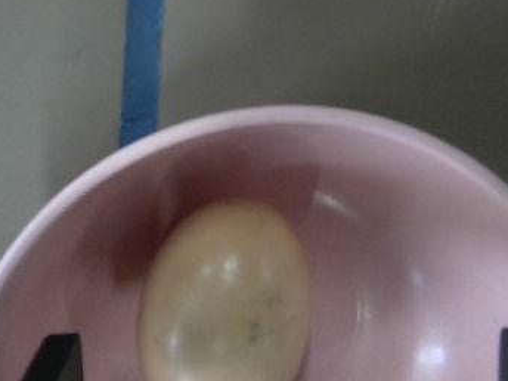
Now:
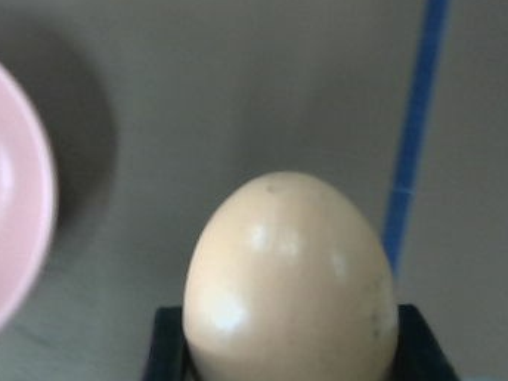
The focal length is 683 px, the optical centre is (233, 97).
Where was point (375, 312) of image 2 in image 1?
moved
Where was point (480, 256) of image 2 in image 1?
out of view
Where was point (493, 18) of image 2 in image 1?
out of view
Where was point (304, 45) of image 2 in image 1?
out of view
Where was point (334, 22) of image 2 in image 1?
out of view
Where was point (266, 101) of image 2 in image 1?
out of view
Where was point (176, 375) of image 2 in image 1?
on the gripper
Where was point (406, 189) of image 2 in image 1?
out of view
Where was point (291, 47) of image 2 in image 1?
out of view
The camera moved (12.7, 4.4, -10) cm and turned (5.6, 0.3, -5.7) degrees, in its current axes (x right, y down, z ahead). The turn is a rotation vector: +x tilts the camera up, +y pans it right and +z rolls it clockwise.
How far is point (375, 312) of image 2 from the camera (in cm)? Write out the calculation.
Same point in image 1: it moved, so can't triangulate
Depth ≈ 13.0 cm
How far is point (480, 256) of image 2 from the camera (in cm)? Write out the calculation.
Same point in image 1: out of view, so can't triangulate
Depth ≈ 29.9 cm
